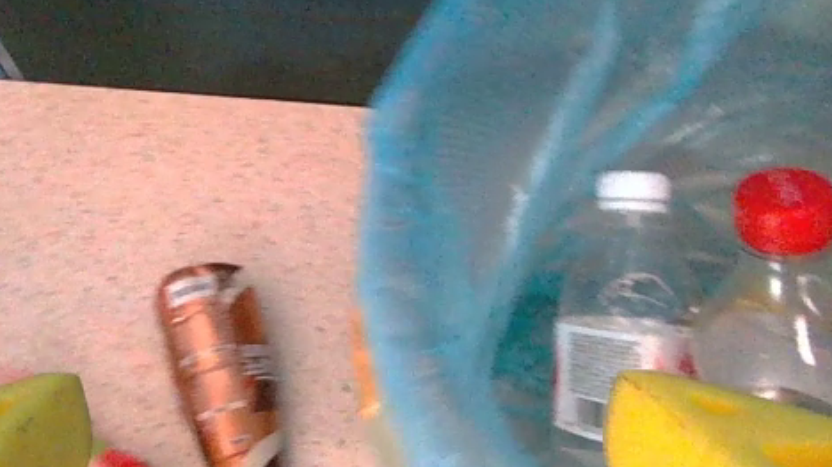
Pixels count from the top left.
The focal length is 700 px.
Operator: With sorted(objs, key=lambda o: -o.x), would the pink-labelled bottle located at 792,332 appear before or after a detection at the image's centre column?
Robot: Before.
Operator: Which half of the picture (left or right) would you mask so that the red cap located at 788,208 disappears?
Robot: Right.
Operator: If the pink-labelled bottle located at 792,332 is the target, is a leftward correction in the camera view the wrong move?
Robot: Yes.
